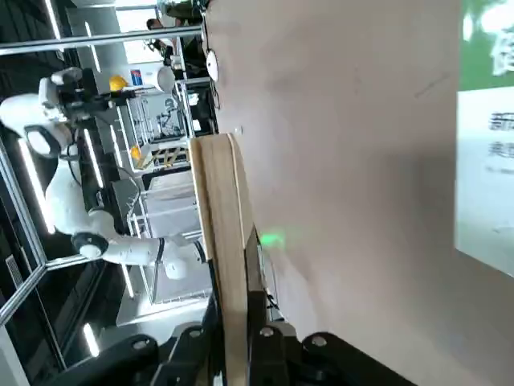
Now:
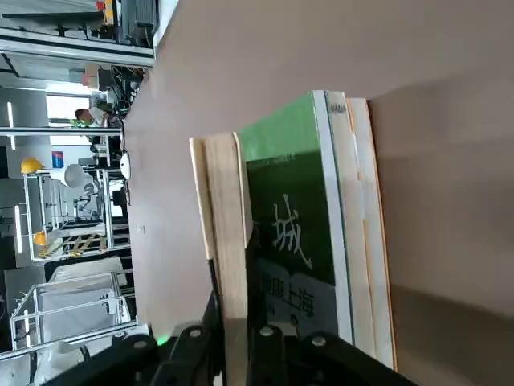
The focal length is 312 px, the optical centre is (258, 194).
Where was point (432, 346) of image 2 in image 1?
out of view
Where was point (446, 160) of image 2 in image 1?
out of view
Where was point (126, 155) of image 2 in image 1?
[212, 53]
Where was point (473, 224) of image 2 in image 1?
out of view
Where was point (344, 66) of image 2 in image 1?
out of view
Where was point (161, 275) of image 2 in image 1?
[268, 173]
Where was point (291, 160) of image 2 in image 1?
out of view
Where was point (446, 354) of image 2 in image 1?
out of view
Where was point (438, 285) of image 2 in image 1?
out of view
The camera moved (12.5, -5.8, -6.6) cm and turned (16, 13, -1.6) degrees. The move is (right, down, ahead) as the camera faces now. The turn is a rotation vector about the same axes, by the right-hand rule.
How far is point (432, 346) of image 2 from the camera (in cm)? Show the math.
In image 1: out of view, so can't triangulate
Depth: about 17.3 cm
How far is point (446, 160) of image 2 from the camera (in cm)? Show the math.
In image 1: out of view, so can't triangulate
Depth: about 16.0 cm
